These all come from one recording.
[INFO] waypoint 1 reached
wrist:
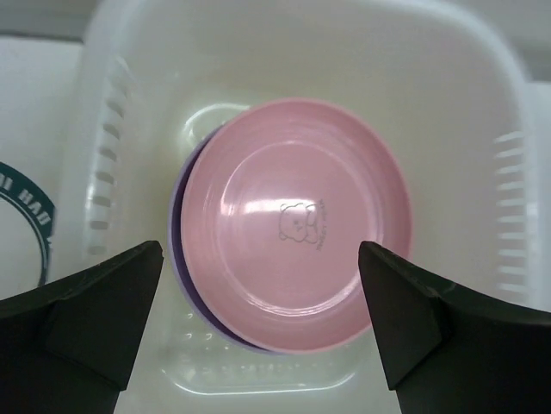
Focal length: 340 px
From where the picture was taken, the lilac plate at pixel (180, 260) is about 9.7 in away.
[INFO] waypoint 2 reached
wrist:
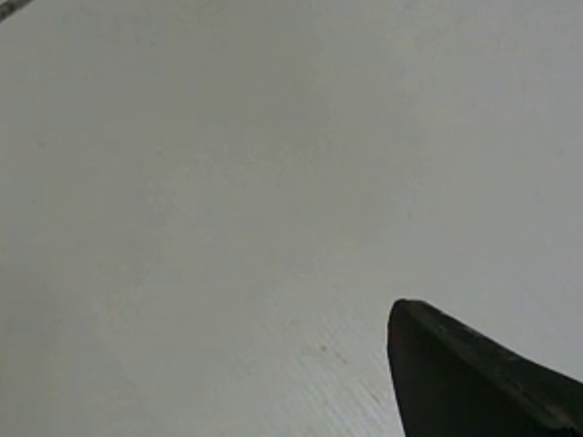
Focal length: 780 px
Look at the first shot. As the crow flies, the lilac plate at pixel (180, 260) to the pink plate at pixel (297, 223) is 3.8 in.
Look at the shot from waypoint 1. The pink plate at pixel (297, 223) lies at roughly 10.9 in from the camera.
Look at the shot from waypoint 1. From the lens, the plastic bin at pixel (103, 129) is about 6.5 in away.
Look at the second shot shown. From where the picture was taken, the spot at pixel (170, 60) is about 13.3 in away.
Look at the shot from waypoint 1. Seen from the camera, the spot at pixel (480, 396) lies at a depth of 2.8 in.
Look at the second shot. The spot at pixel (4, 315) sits 12.1 in from the camera.
